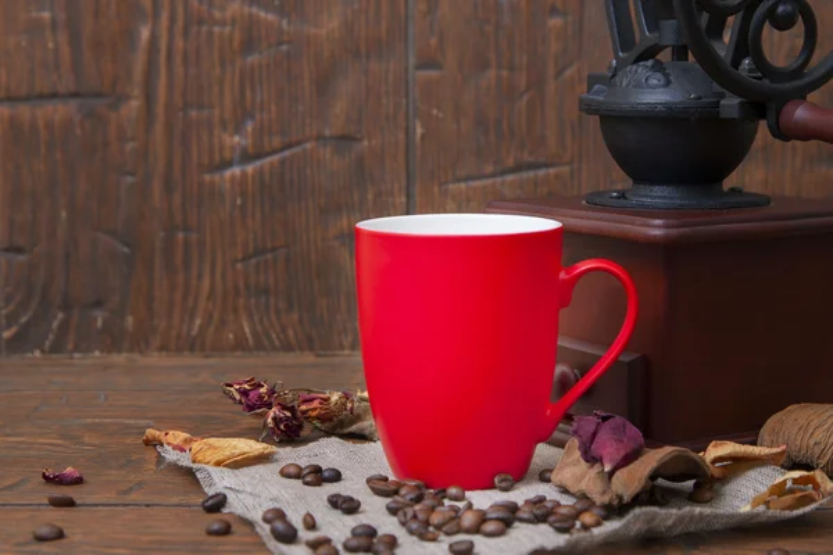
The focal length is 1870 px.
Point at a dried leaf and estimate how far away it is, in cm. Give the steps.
Location: (626, 475)
Edge pixels: (551, 480), (707, 466)
Apparent size = sqrt((707 - 551)^2 + (480 - 466)^2) = 157 px
Actual size: about 6.1 cm
Depth = focal length * actual size / apparent size = 1870 * 6.1 / 157 = 72.7 cm
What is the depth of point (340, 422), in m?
0.86
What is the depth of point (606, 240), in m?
0.82
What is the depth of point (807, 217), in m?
0.81
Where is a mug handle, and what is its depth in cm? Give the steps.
Location: (615, 347)
Edge pixels: (544, 440), (611, 262)
Apparent size = sqrt((611 - 544)^2 + (440 - 262)^2) = 190 px
Actual size: about 7.8 cm
Depth = focal length * actual size / apparent size = 1870 * 7.8 / 190 = 76.8 cm
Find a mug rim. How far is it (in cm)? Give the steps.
Location: (458, 225)
Edge pixels: (356, 225), (561, 225)
Apparent size = 561 - 356 = 205 px
Actual size: about 8.8 cm
Depth = focal length * actual size / apparent size = 1870 * 8.8 / 205 = 80.3 cm
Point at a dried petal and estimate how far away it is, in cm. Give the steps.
Location: (231, 451)
Edge pixels: (192, 451), (275, 451)
Apparent size = 275 - 192 = 83 px
Actual size: about 3.6 cm
Depth = focal length * actual size / apparent size = 1870 * 3.6 / 83 = 81.1 cm
